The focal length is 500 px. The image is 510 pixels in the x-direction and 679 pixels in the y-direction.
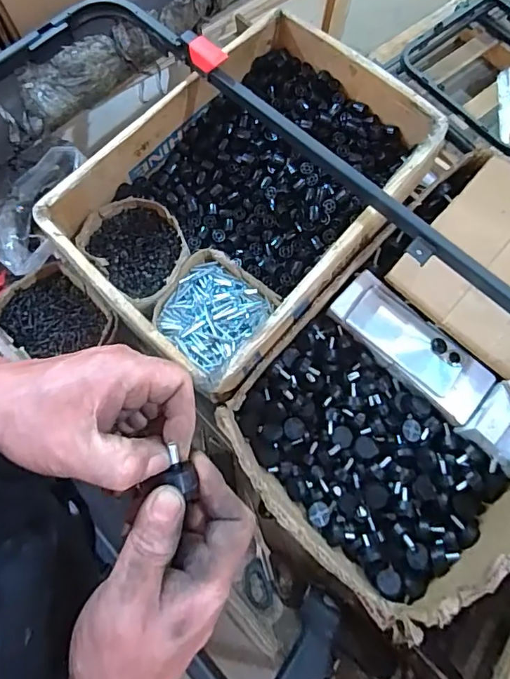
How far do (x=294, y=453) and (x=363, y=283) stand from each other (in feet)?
0.829

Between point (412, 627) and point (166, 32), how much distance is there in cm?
78.5

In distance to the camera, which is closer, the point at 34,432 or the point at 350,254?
the point at 34,432

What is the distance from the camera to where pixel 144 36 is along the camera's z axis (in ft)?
2.284

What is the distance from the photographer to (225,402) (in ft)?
2.133

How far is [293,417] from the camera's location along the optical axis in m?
0.732

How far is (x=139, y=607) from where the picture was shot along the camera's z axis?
0.325m

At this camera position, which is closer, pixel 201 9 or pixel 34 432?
pixel 34 432

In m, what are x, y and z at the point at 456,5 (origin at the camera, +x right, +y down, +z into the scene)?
(0.728, -1.196, 1.532)

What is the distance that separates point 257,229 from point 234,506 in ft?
1.652

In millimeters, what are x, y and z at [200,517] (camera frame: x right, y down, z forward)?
(-36, 105, 369)

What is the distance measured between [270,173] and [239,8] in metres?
0.467

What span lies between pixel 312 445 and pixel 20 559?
17.53 inches

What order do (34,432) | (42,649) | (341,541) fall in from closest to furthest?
(34,432), (42,649), (341,541)

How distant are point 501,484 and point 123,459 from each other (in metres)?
0.554

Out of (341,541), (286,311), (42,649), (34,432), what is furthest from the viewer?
(341,541)

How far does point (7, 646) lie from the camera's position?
322mm

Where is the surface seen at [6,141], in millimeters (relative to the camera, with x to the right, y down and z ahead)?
(-379, -305, 694)

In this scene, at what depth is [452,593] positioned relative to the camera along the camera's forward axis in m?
0.625

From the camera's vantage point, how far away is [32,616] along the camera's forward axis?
1.145 feet

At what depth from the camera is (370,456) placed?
0.728 m

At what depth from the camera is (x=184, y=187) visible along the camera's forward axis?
78.9 cm
